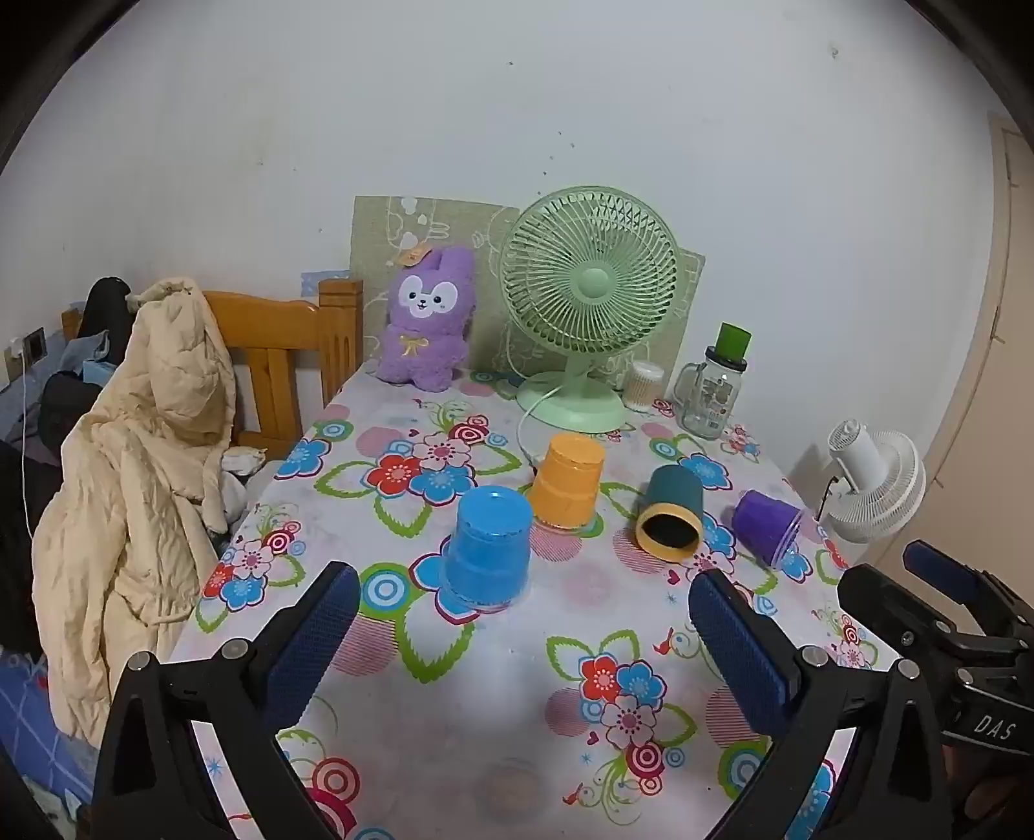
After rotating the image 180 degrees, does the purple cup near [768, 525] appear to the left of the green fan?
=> yes
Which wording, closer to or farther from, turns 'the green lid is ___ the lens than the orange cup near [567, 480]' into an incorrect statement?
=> closer to
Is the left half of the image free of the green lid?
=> yes
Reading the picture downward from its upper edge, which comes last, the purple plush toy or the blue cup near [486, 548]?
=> the blue cup
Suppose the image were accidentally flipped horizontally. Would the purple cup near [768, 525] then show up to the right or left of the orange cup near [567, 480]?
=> left
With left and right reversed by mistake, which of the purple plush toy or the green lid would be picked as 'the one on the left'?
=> the green lid
